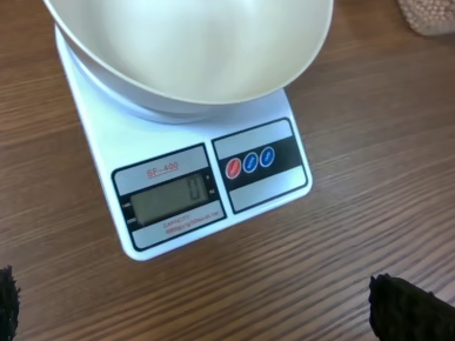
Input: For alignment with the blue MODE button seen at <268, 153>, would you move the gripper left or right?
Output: right
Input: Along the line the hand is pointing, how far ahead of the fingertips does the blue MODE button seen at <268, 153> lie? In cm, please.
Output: 18.6 cm
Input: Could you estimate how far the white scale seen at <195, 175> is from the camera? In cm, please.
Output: 26.3 cm
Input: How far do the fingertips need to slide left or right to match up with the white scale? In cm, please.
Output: left 0.5 cm
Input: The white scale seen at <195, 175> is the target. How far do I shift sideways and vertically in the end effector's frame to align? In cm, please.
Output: left 0.5 cm / down 5.4 cm
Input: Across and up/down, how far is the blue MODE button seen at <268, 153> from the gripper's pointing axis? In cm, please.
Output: right 4.9 cm / down 4.9 cm
